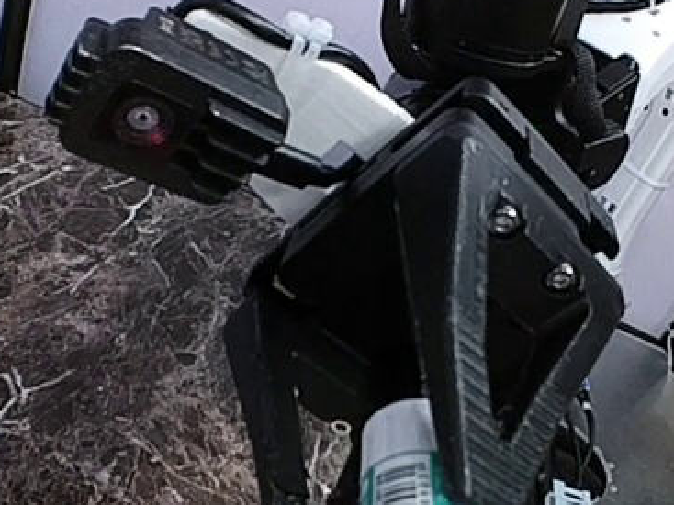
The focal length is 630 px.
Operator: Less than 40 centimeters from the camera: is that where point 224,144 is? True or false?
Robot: true
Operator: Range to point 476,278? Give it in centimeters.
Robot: 12.2 centimeters
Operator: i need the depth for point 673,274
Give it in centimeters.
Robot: 73.5 centimeters
